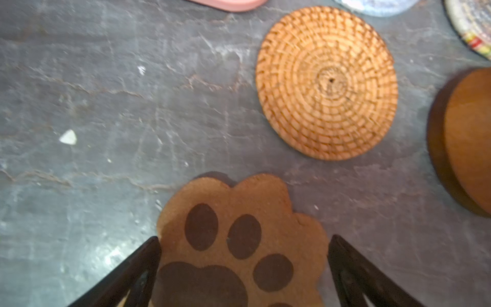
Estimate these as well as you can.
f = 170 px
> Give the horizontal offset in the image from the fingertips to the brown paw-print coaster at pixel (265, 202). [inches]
right by 0.6
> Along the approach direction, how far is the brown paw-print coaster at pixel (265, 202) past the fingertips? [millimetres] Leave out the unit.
22
